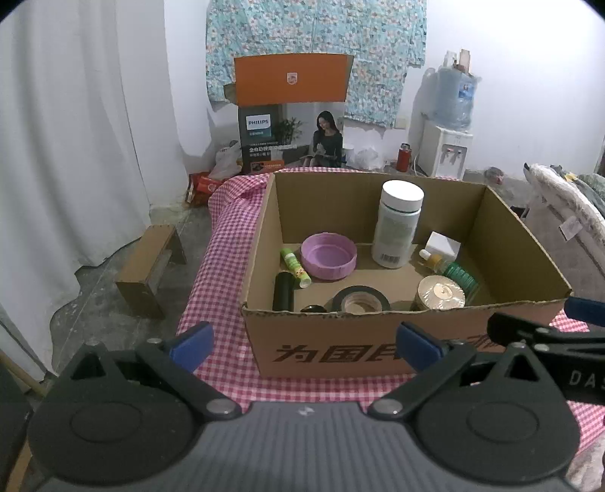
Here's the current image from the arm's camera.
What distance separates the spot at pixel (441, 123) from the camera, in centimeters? 149.2cm
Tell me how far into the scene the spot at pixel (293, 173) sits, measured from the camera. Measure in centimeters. 34.5cm
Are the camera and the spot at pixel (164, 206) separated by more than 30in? yes
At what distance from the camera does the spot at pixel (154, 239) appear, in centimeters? 90.3cm
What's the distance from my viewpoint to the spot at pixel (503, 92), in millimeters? 1382mm
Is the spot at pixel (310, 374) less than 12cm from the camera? no
